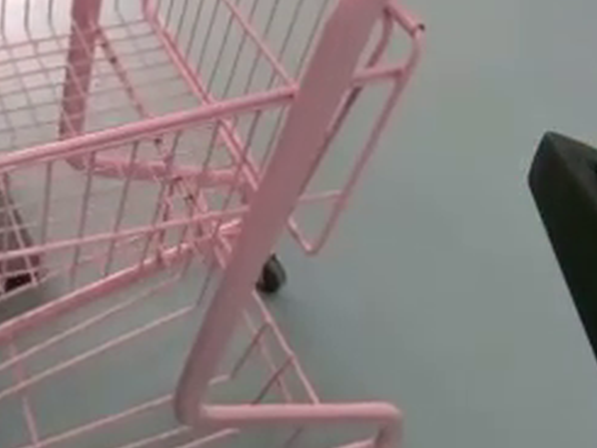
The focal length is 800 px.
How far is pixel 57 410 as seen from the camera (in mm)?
1099

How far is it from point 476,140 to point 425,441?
0.638m

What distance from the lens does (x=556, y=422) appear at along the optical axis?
4.073 ft

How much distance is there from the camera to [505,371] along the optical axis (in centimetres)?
128.5

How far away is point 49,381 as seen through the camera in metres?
1.120

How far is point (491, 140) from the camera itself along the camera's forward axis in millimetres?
1605

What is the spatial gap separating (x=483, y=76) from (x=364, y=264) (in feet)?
1.874

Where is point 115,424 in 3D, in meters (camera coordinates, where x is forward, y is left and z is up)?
(1.097, 0.255, -0.279)

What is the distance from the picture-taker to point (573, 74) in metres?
1.763

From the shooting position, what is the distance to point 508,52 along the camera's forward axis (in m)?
1.788

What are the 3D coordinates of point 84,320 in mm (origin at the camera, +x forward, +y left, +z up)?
(1184, 325, -147)

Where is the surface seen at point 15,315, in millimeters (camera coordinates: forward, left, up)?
(1193, 436, -143)

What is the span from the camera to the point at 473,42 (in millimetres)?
1797

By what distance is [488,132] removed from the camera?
1.614m
